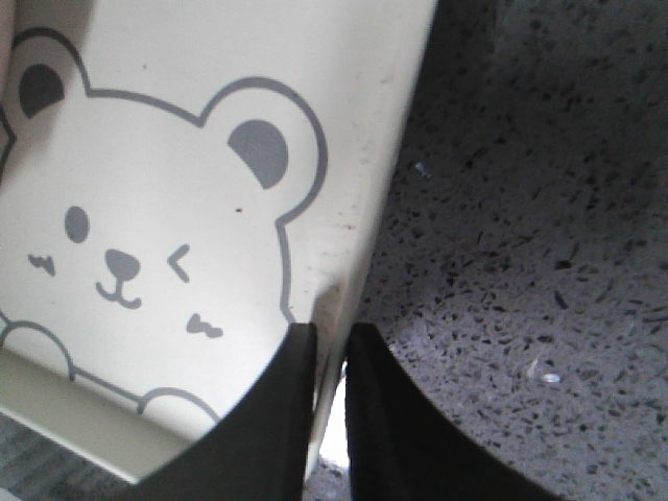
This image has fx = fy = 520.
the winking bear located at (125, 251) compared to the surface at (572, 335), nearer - the surface at (572, 335)
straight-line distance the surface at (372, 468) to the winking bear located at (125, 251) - 104 mm
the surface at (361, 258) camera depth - 134 mm
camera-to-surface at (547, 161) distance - 121 mm
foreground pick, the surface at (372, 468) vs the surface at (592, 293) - the surface at (372, 468)
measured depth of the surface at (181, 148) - 143 mm
